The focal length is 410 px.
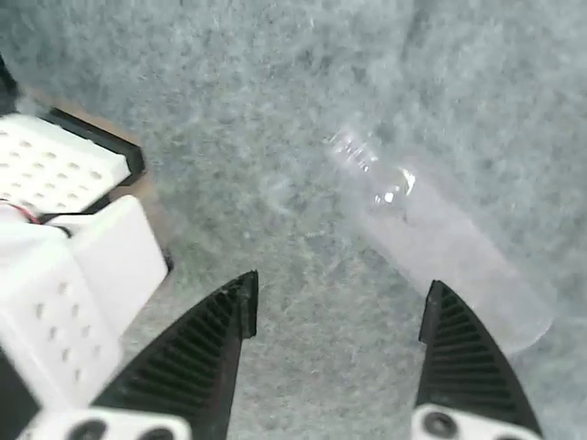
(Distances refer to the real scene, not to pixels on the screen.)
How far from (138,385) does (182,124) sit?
0.411 ft

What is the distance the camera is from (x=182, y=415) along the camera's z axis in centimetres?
8.1

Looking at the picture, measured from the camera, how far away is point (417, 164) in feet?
0.57

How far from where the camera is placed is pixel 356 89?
0.17 m

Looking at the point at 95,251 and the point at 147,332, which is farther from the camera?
the point at 147,332

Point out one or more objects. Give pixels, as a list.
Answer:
- clear bottle [440,242]

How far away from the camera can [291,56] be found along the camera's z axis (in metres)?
0.16

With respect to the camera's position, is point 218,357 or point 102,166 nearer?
point 218,357

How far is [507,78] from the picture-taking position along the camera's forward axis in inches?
6.15

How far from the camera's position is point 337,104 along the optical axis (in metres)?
0.17

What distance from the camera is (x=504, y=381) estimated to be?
86 millimetres

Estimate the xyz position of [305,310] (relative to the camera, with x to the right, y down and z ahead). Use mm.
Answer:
(2, 47, 217)

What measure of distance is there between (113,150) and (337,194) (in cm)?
10.2

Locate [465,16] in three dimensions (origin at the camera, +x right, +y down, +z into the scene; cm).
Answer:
(5.9, -7.3, 15.0)

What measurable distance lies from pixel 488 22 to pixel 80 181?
0.570 feet

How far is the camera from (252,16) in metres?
0.16

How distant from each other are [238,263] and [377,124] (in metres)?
0.10
